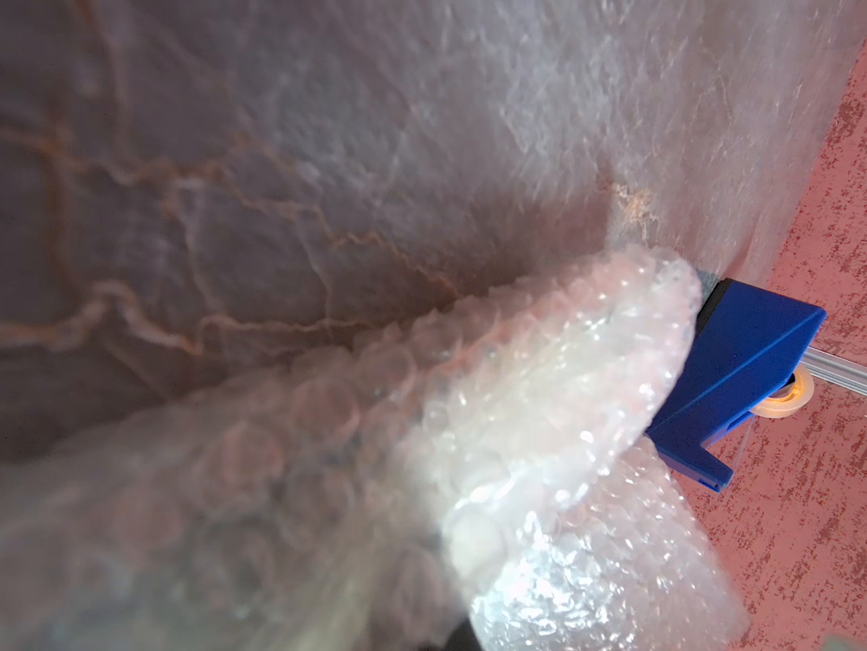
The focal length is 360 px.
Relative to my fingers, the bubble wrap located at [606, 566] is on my right.
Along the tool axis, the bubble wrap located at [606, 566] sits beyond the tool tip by 0.018 m.
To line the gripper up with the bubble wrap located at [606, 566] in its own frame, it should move 0.069 m right and 0.046 m down.
